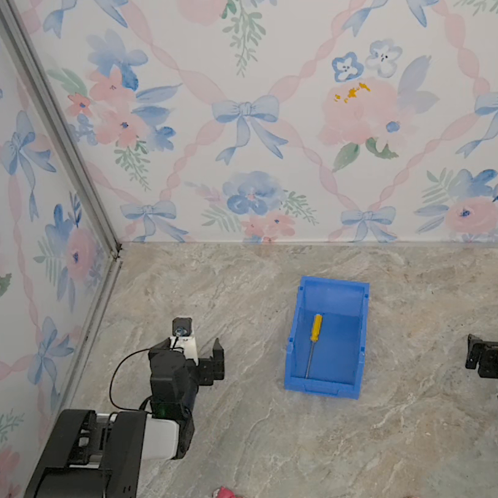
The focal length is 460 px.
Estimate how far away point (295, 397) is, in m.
0.95
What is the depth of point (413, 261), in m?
1.19
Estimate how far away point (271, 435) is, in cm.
90.5
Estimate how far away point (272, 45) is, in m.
0.88
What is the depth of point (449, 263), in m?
1.19
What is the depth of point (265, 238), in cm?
124.9
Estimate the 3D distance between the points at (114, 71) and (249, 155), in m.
0.31
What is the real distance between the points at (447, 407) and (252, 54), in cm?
80.4
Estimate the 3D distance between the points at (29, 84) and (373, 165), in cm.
72.4
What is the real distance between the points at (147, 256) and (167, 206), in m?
0.15
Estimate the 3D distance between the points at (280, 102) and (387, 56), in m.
0.23
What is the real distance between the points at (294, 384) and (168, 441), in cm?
32.0
